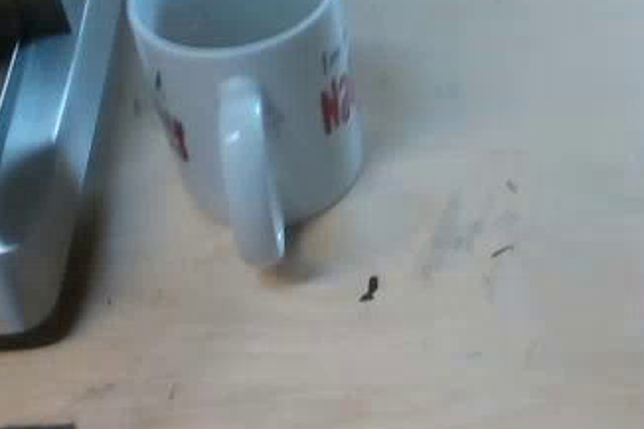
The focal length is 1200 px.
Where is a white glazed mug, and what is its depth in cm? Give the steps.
Pixel: (243, 76)
Edge pixels: (159, 117), (350, 75)
Size in pixels = √((350 - 159)² + (117 - 75)²) = 196 px
Actual size ≈ 7.6 cm
Depth = focal length × actual size / size in pixels = 1200 × 7.6 / 196 = 46.5 cm
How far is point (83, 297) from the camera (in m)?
0.486
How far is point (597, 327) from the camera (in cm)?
45.4
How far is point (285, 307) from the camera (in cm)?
47.4
